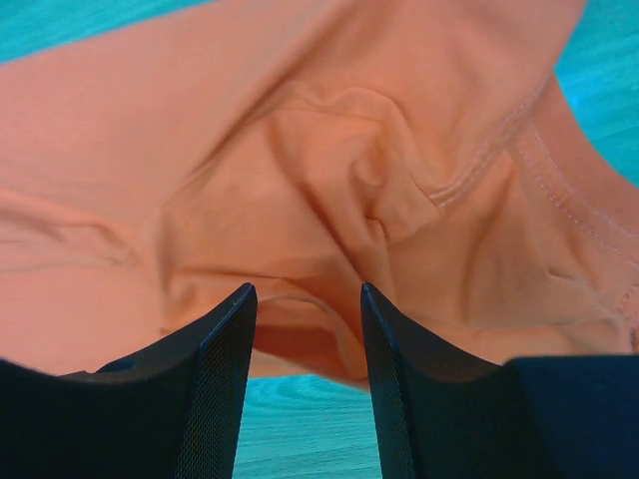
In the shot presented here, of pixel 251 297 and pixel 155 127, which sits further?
pixel 155 127

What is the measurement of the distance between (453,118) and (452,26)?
0.036 metres

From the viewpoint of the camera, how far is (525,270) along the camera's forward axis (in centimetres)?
16.5

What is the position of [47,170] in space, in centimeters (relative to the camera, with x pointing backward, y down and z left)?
(-22.4, -4.1, 15.9)

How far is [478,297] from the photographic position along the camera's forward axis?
0.572ft

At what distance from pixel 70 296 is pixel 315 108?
191mm

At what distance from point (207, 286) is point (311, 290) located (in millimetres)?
53

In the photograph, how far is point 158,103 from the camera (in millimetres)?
199

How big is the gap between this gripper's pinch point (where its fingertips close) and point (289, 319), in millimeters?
49

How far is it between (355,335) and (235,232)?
7.7cm

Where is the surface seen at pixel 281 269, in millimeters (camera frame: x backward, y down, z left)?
(-187, 14, 20)

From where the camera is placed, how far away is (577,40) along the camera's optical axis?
0.561ft

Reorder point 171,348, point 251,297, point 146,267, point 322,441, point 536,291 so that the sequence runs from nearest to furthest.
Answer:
point 171,348, point 251,297, point 536,291, point 146,267, point 322,441

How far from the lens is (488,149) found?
0.164 metres

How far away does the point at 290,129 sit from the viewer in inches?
7.01

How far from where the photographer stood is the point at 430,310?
0.603 ft

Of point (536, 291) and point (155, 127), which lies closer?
point (536, 291)

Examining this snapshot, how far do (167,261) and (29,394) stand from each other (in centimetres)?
16.8

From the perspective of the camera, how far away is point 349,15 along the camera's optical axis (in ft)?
0.538

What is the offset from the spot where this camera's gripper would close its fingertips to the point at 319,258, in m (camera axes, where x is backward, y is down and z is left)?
(-0.032, -0.012, -0.005)

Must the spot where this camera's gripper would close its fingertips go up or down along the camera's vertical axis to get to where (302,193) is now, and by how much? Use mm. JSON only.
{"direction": "up", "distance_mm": 42}

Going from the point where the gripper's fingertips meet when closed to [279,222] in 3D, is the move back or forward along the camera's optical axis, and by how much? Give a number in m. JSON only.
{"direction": "forward", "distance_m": 0.034}

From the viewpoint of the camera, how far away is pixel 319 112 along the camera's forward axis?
17.7 cm

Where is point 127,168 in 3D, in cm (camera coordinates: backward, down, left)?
(-20.3, -3.8, 10.2)

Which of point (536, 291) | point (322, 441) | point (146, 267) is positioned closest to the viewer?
point (536, 291)

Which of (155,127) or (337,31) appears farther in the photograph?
(155,127)

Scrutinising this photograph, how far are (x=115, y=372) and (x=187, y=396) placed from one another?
0.014 metres
